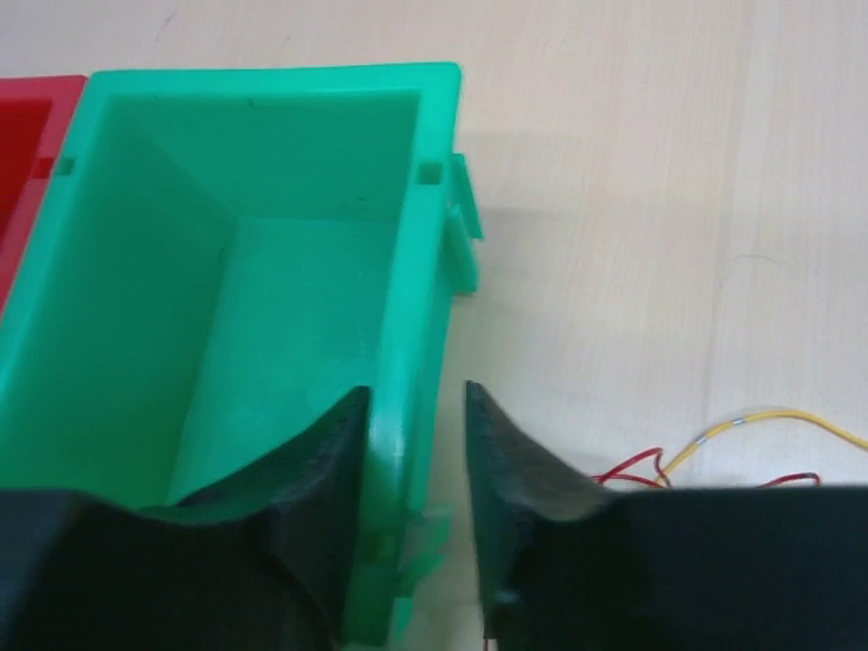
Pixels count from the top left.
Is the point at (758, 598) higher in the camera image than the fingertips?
No
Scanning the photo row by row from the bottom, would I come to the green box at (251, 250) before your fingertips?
No
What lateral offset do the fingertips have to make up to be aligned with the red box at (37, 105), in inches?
left by 5
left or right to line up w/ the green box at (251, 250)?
left
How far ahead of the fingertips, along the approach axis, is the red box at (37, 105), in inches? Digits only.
3
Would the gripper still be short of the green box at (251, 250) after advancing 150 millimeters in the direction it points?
No
